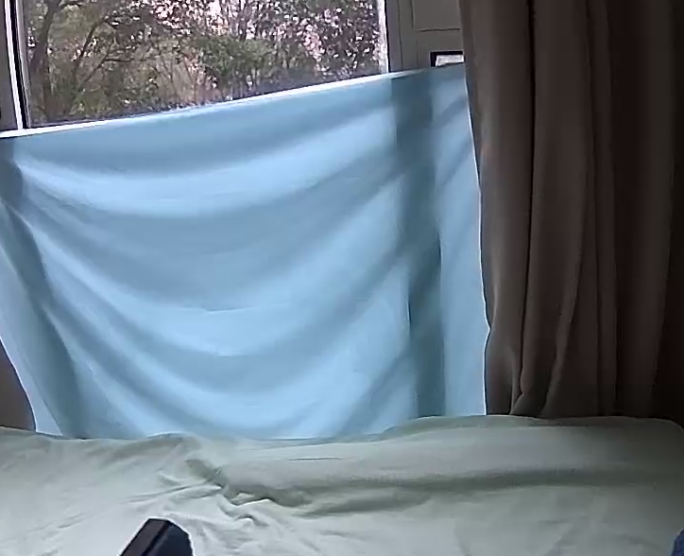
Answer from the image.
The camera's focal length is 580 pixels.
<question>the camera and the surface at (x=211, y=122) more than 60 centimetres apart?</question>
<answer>Yes</answer>
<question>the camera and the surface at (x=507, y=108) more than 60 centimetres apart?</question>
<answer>Yes</answer>
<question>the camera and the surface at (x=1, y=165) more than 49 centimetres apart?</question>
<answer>Yes</answer>
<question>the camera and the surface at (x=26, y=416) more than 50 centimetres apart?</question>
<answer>Yes</answer>
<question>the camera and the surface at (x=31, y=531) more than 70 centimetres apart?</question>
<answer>Yes</answer>
